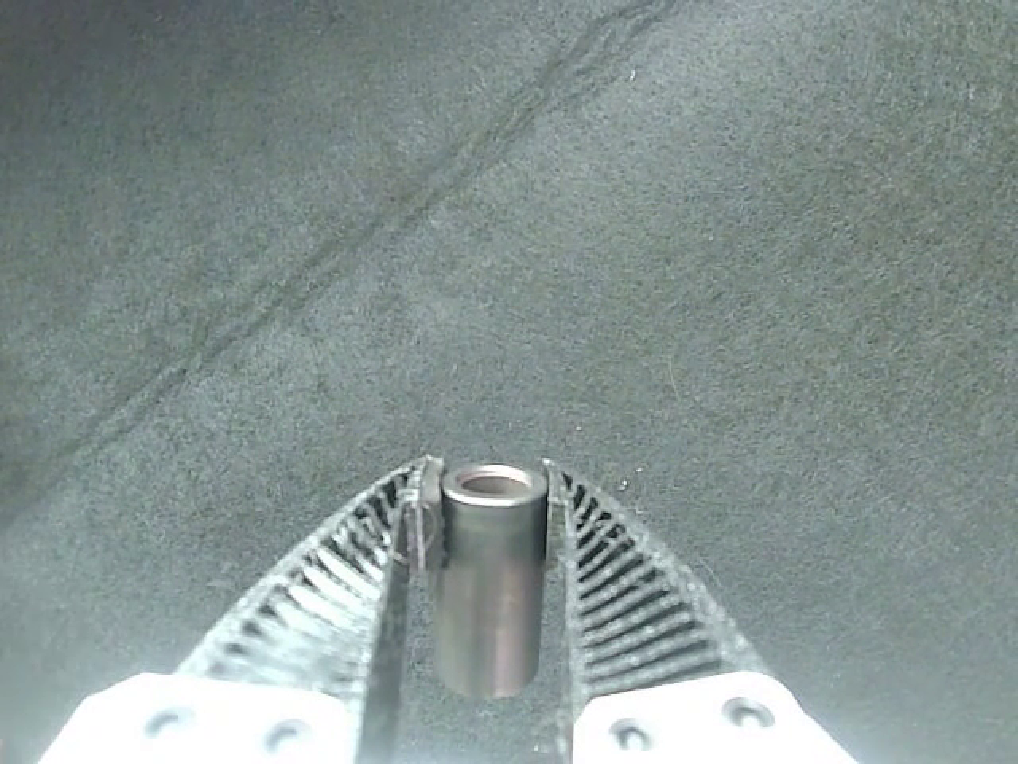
Prompt: Planning a pinch grasp: is the grey sleeve narrower than the 0.05 m finger gap?
[1] No
[2] Yes
Response: 2

Prompt: What does the grey sleeve measure lengthwise?
[1] 0.008 m
[2] 0.088 m
[3] 0.040 m
[4] 0.018 m
Response: 3

Prompt: What depth does the camera see the grey sleeve at?
[1] 0.061 m
[2] 0.122 m
[3] 0.086 m
[4] 0.172 m
Response: 2

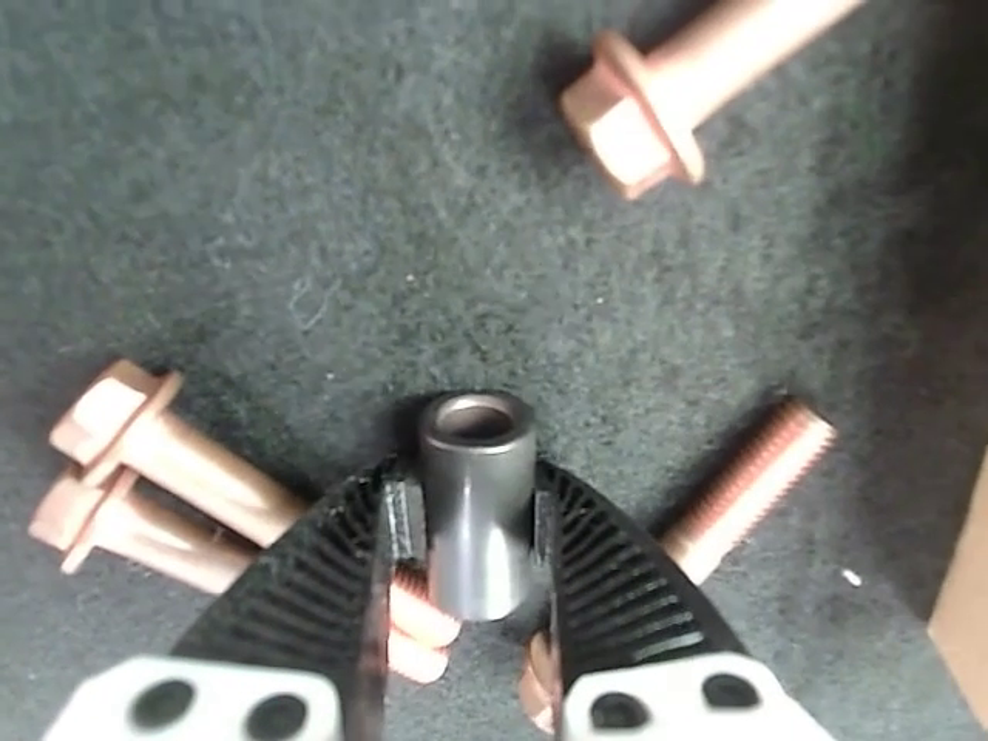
Prompt: Planning a pinch grasp: is the dark sleeve narrower than the 0.033 m finger gap?
[1] No
[2] Yes
Response: 2

Prompt: What does the dark sleeve measure lengthwise?
[1] 0.040 m
[2] 0.073 m
Response: 1

Prompt: What depth does the camera see the copper-coloured bolt at?
[1] 0.018 m
[2] 0.055 m
[3] 0.031 m
[4] 0.096 m
Response: 4

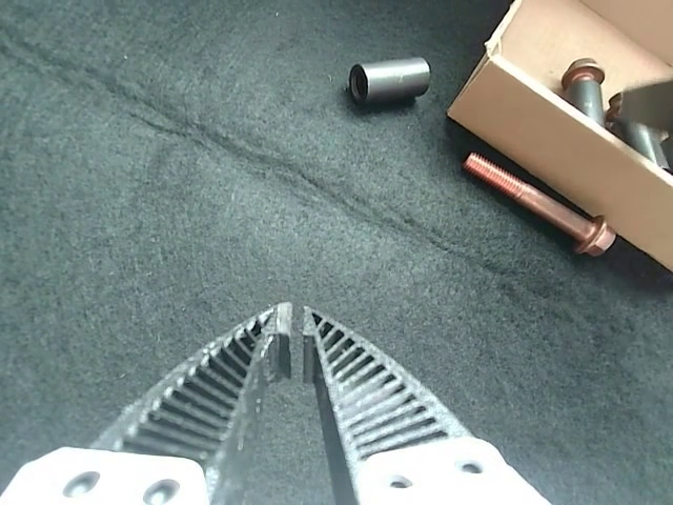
Prompt: Planning a pinch grasp: is the loose dark sleeve narrower than the 0.009 m finger gap?
[1] No
[2] Yes
Response: 1

Prompt: What does the loose dark sleeve measure lengthwise?
[1] 0.021 m
[2] 0.011 m
[3] 0.038 m
[4] 0.071 m
Response: 3

Prompt: What depth does the camera see the bare copper bolt at?
[1] 0.363 m
[2] 0.591 m
[3] 0.137 m
[4] 0.223 m
Response: 4

